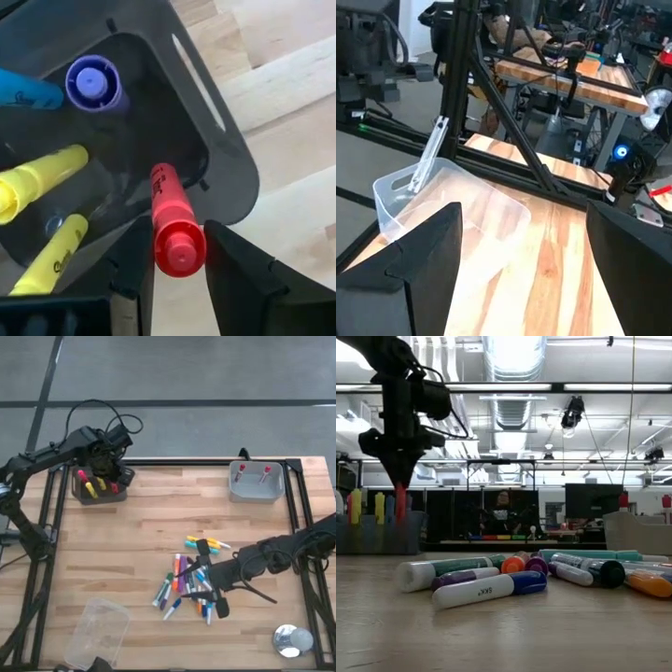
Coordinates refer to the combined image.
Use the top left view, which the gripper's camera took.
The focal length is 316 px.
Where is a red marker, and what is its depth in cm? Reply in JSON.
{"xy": [172, 222], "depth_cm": 10.1}
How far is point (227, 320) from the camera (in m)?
0.084
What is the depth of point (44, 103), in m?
0.190
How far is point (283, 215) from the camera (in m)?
0.241
